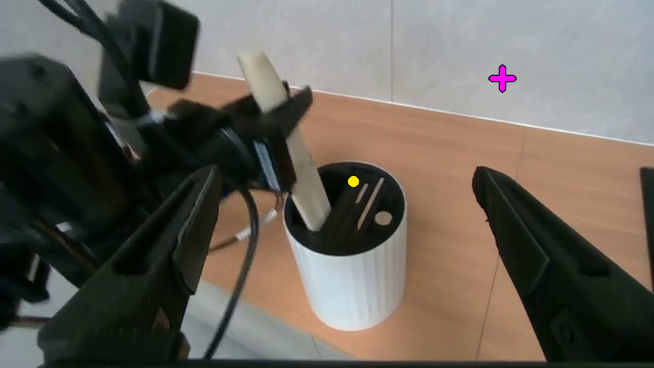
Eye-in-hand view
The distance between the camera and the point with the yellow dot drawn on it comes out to 44 centimeters.
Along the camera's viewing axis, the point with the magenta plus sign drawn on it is 70 centimeters out.
